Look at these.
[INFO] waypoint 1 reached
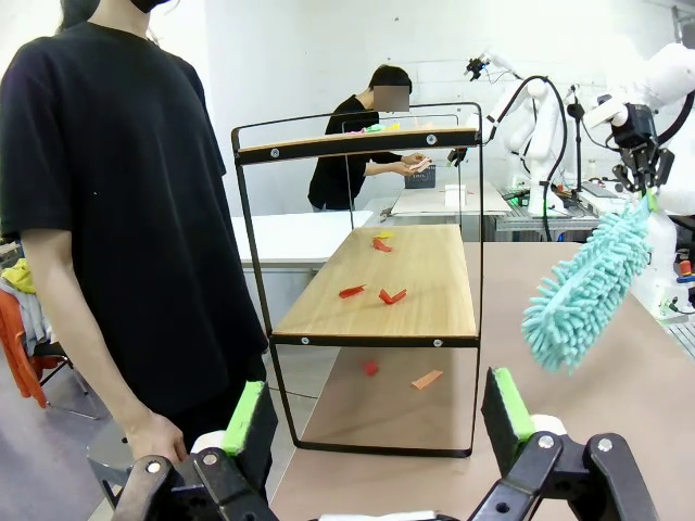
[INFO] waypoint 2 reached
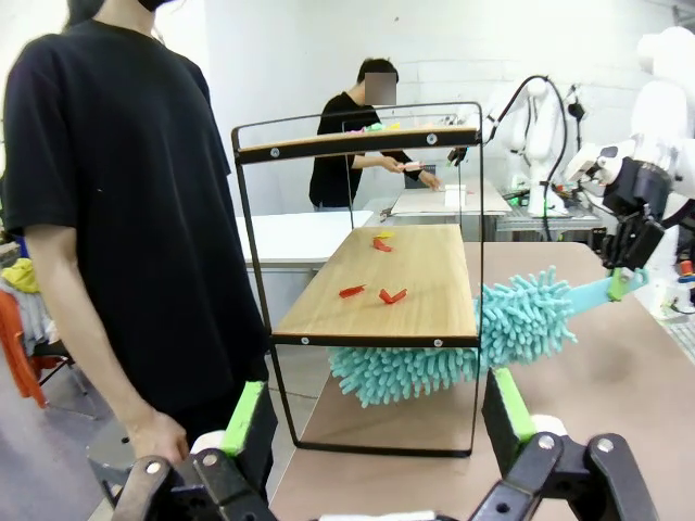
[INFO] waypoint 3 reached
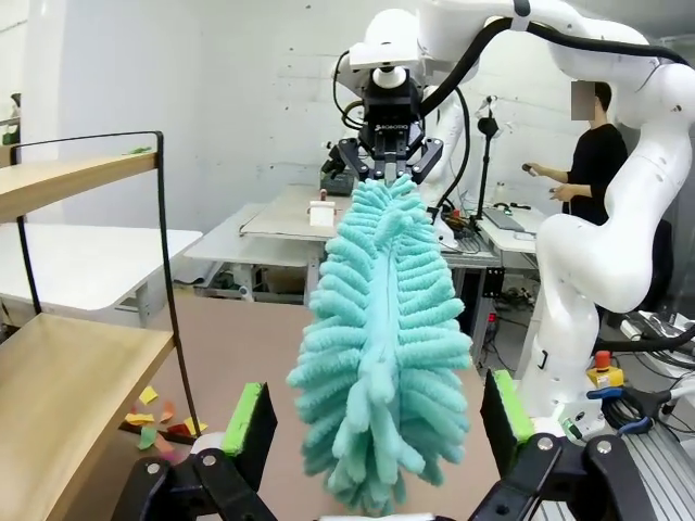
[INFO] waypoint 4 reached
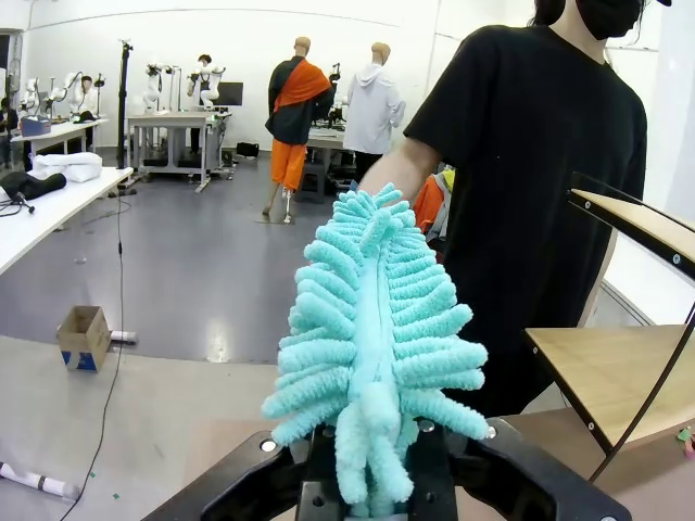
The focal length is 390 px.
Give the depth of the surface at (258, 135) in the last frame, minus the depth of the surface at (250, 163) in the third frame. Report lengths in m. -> 2.59
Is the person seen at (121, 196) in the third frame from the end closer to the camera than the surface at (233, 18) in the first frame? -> yes
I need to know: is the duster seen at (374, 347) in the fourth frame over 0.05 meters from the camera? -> yes
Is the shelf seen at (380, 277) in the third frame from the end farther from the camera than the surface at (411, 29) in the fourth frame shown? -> no
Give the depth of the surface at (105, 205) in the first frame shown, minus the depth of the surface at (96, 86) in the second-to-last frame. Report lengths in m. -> -1.01
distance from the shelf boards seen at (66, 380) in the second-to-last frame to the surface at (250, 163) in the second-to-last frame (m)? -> 3.01
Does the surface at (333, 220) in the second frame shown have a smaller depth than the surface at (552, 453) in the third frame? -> no
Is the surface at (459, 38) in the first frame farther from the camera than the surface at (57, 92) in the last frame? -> no
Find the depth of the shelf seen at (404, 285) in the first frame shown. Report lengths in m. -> 0.46
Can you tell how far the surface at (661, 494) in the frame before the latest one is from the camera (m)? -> 0.44
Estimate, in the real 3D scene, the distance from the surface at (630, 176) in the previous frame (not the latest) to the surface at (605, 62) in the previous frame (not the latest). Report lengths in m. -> 0.18
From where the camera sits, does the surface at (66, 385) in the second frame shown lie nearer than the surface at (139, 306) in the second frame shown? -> no
